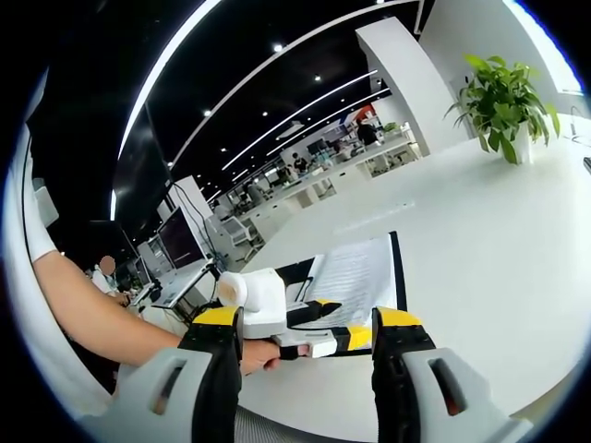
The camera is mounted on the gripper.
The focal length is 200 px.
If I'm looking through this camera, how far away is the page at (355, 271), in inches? Approx. 15.1 in
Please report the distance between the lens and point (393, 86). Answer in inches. Approx. 80.6 in
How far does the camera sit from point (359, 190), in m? Approx. 1.014 m
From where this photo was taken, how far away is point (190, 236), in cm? Approx. 65.3 cm
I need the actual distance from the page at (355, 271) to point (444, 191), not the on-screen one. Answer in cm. Approx. 38.4 cm
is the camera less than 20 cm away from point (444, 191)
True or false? False
